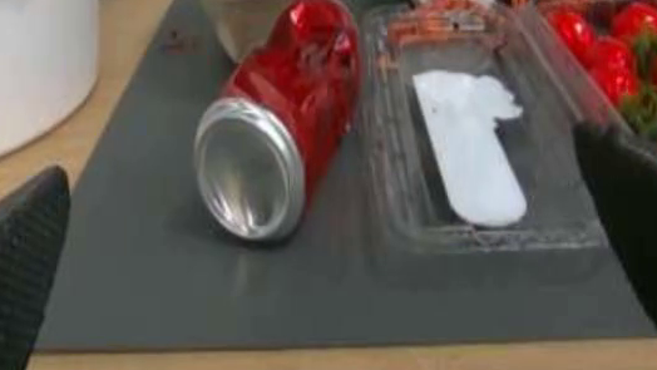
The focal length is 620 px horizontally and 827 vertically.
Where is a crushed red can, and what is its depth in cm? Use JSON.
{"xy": [268, 134], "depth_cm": 26.6}
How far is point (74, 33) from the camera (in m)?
0.40
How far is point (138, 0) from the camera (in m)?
0.61
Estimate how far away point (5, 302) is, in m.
0.10
